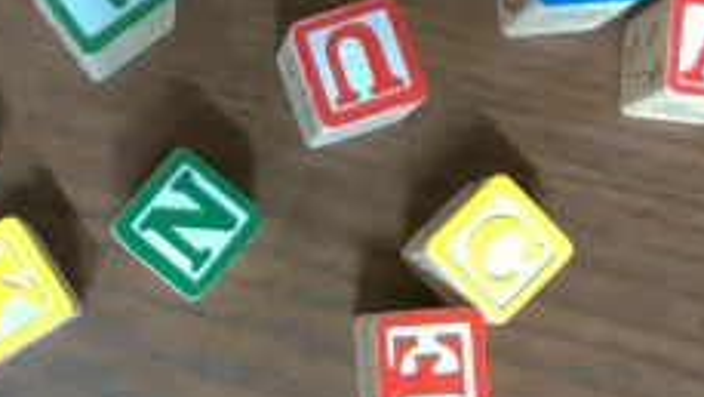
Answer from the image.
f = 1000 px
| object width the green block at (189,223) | 0.03 metres |
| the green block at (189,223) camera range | 0.26 metres |
